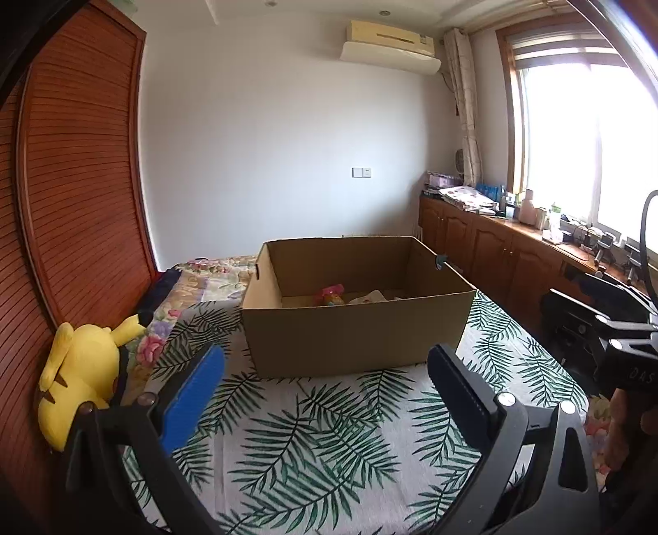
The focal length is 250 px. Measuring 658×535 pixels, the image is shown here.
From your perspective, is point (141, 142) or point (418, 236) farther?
point (418, 236)

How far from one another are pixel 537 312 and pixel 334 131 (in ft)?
6.442

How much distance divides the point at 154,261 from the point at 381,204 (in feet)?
6.123

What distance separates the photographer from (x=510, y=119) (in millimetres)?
1270

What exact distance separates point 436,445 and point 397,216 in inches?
88.49

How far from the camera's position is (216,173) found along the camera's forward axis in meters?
1.820

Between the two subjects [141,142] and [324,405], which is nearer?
[324,405]

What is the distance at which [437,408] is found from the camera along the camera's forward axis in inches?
10.68

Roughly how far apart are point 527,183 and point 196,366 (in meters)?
2.243

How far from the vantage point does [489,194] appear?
1629mm

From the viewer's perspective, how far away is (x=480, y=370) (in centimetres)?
31.9

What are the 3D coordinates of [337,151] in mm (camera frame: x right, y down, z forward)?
(88, -1015, 1936)

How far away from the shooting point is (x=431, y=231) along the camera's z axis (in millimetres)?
2124

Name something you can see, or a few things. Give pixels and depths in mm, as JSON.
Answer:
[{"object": "cardboard box", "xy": [358, 325], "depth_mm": 295}]

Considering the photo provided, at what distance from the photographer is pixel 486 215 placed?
1471 mm

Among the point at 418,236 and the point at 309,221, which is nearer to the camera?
the point at 309,221

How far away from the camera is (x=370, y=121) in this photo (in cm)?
186.0

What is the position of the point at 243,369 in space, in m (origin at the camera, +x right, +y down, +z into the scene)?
(-0.124, 0.143, 0.341)
